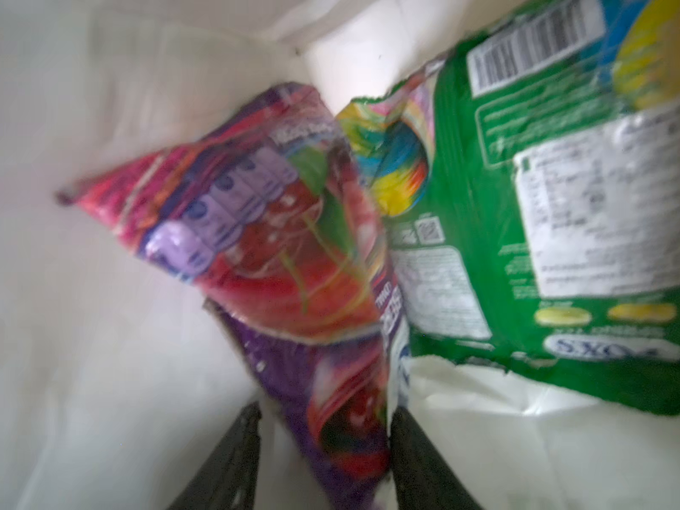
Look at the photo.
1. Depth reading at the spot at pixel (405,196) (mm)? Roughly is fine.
105
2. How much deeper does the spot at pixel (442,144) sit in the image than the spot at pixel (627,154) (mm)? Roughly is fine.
23
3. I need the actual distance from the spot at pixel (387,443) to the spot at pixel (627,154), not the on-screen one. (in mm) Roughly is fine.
91
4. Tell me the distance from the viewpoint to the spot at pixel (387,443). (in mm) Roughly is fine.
86
